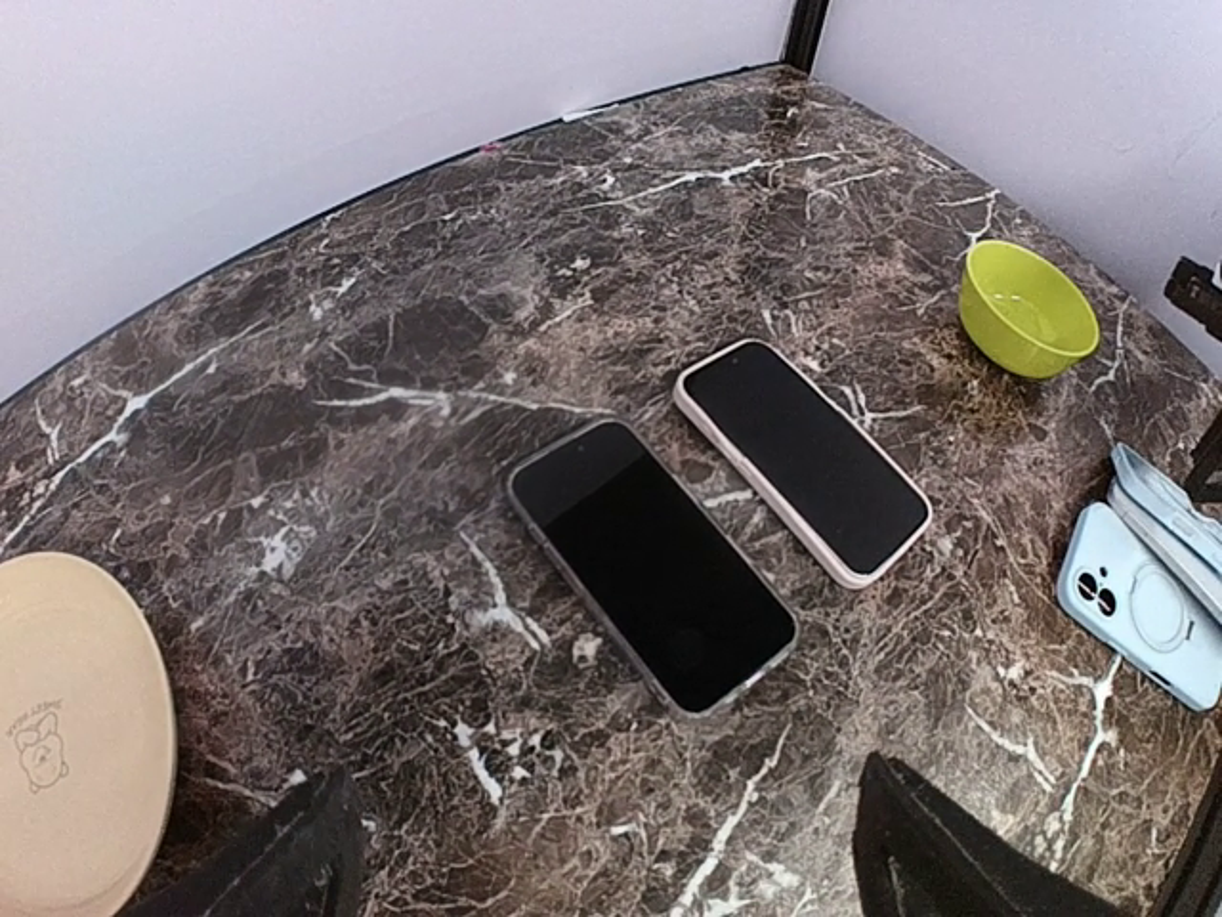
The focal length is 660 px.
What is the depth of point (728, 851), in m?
0.238
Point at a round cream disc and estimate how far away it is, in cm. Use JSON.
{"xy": [86, 705], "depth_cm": 24.0}
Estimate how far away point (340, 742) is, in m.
0.254
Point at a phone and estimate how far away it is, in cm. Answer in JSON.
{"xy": [680, 600], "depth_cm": 29.0}
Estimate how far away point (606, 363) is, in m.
0.377
